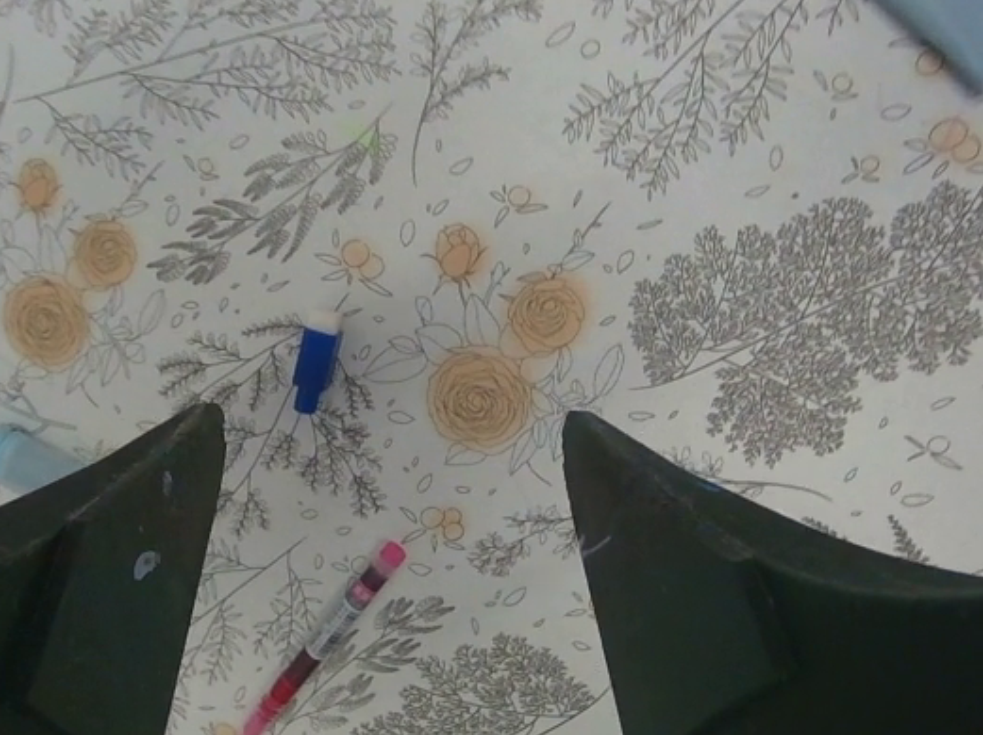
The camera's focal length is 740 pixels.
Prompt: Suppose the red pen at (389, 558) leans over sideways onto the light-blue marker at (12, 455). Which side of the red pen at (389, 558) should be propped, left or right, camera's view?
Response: left

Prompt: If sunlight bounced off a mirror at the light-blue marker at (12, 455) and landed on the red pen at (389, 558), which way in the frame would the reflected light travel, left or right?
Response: right

